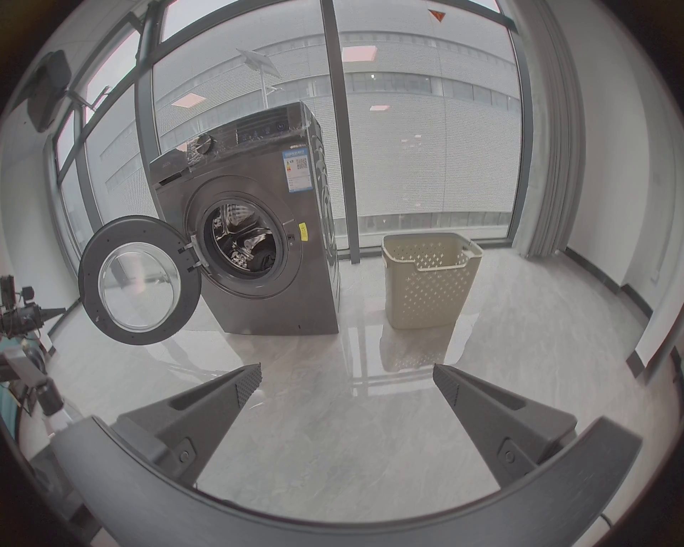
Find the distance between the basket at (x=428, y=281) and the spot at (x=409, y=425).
47.5 cm
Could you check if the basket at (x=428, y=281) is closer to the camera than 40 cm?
No
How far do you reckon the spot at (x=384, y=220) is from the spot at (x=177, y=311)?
128.3 cm
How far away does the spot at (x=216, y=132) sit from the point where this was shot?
36.7 cm
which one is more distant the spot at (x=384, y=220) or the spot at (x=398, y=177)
The spot at (x=384, y=220)
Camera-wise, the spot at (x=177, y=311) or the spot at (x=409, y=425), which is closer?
The spot at (x=409, y=425)
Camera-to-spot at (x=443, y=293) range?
64.8 cm
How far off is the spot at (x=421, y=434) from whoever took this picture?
40.8 cm
